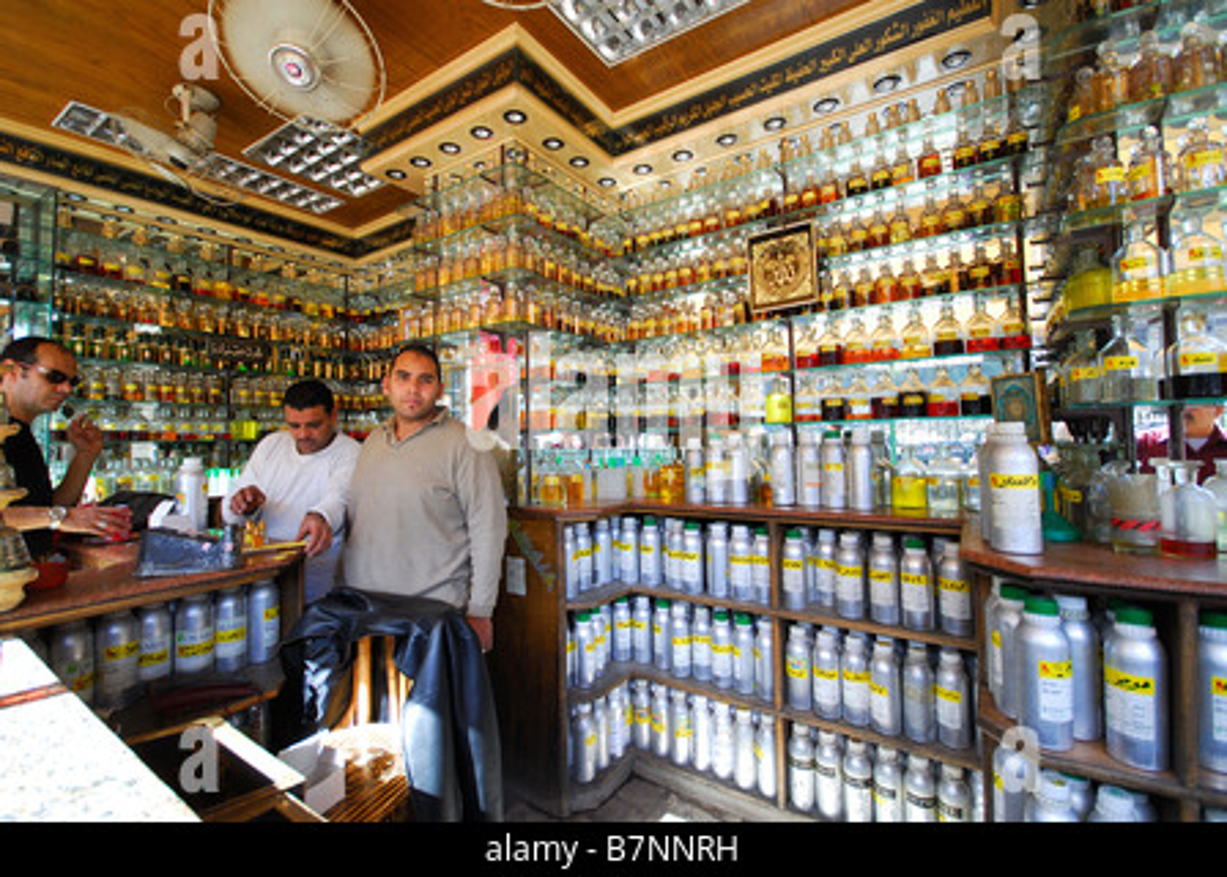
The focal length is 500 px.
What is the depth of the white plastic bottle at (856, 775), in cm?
197.9
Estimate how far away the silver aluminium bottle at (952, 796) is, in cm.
178.8
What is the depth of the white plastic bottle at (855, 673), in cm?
199.3
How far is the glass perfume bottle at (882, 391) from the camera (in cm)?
291.4
